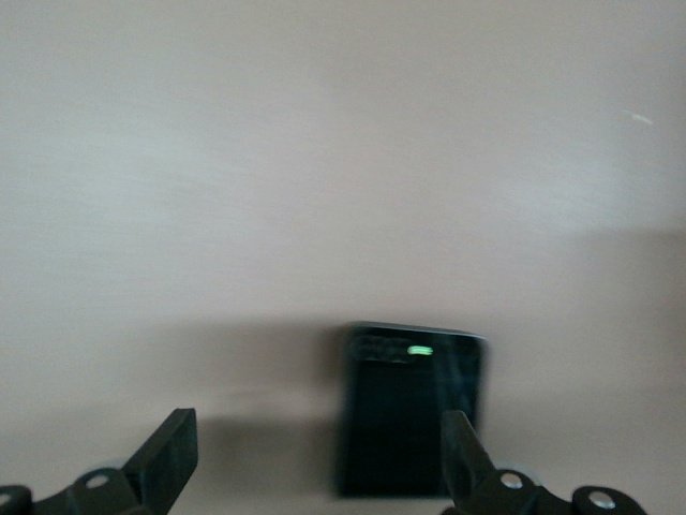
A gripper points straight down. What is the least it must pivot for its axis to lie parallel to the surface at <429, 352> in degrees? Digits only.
87
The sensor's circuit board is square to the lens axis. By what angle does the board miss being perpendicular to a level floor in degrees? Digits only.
79
